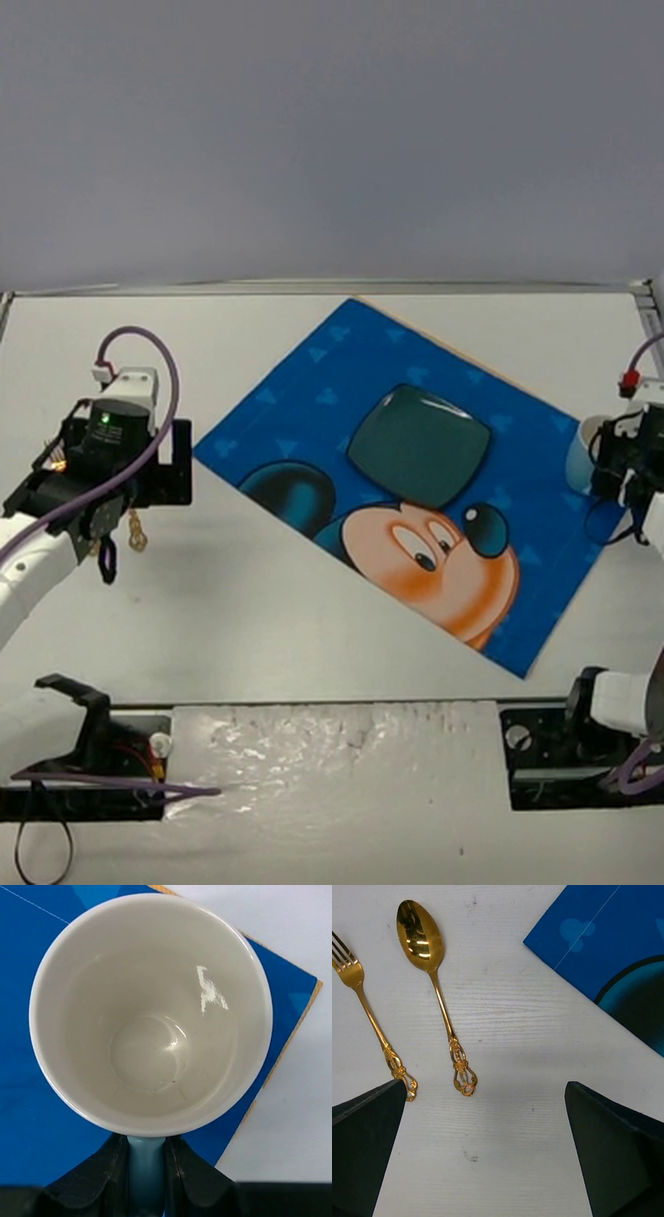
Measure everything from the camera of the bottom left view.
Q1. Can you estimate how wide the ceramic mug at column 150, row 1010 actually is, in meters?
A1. Around 0.077 meters across.

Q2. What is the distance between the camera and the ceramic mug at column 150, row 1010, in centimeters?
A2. 15.7 centimeters from the camera.

